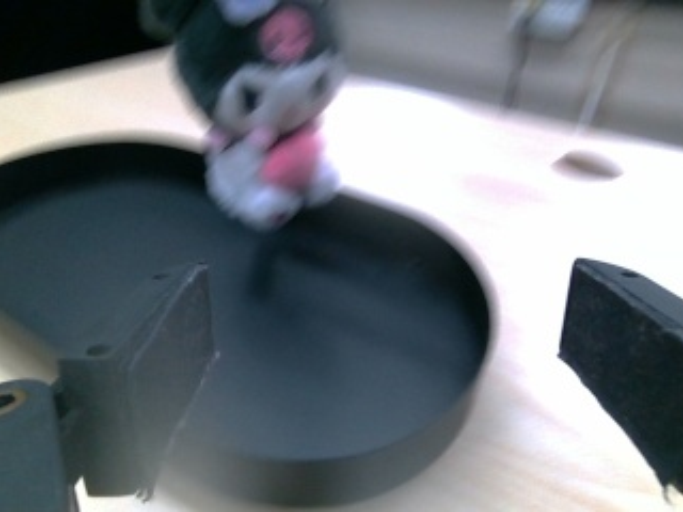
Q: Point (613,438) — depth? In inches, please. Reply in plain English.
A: Point (613,438) sits about 6.9 inches away.
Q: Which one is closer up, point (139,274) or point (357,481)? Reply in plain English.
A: point (357,481)
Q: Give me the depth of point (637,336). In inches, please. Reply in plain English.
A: Approximately 2.9 inches.
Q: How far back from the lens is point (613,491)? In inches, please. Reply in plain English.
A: 6.2 inches or so.
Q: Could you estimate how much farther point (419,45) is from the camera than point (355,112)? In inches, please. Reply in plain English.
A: The gap is 37.6 inches.
